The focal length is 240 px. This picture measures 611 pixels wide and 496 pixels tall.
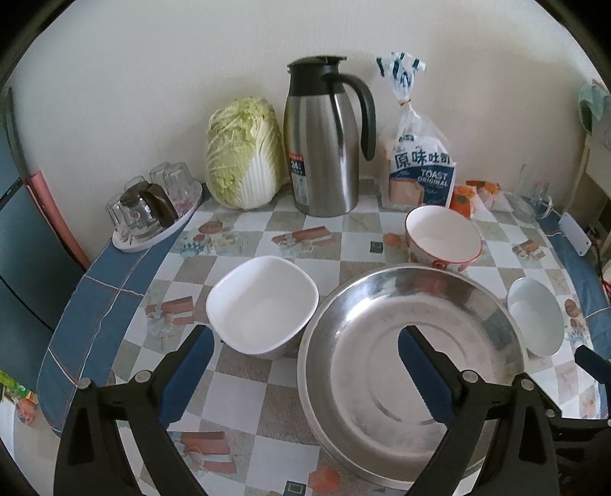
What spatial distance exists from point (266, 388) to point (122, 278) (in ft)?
1.212

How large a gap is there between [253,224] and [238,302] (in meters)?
0.188

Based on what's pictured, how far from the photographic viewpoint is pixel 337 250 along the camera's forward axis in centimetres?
35.1

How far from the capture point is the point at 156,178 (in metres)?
0.473

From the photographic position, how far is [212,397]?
21.9 cm

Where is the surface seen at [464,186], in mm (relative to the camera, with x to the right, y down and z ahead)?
(325, -154, 376)

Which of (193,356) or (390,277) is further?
(390,277)

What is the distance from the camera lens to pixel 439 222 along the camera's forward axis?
0.306 m

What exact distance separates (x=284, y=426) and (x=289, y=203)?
1.275ft

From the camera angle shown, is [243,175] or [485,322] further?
[243,175]

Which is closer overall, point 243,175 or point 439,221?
point 439,221

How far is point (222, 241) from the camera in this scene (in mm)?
396

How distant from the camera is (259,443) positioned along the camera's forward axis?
0.597 ft

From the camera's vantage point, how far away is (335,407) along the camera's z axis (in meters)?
0.178

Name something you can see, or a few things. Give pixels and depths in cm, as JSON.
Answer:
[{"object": "stainless steel pan", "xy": [362, 369], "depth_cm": 20.3}, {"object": "square white bowl", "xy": [262, 305], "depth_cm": 29.3}, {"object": "tablecloth", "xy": [244, 397], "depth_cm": 21.9}]

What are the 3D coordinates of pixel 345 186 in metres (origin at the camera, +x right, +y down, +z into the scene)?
(0.069, -0.130, 0.381)

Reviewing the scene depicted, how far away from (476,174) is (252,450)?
674 millimetres

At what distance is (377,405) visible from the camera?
0.578 feet
